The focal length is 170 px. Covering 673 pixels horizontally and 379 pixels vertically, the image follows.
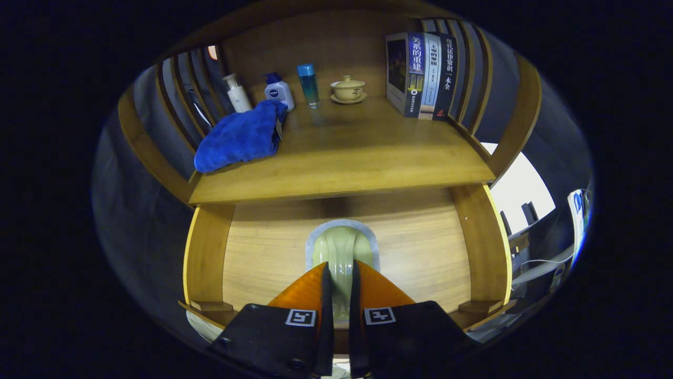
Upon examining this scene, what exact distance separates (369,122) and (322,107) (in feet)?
0.529

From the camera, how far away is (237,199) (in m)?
0.228

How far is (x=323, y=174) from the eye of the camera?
9.41 inches

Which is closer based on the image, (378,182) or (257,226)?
(378,182)

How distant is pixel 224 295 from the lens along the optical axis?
0.778 feet

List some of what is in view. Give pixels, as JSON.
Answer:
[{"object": "pale drawer handle", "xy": [341, 247]}]

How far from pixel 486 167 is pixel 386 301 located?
29.6 cm

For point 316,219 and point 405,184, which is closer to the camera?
point 405,184

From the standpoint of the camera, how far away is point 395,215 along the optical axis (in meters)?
0.318

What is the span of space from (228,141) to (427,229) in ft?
1.310

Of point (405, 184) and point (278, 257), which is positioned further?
point (278, 257)

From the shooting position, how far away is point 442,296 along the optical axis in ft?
0.706

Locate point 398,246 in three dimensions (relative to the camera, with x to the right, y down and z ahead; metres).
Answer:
(0.102, 0.100, 0.282)

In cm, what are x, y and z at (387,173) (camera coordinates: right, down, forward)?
(6.5, -3.6, 22.9)

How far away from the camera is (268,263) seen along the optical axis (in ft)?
0.922

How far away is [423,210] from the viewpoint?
12.47 inches

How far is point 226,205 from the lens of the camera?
32.9cm

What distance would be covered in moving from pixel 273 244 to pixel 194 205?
185 mm
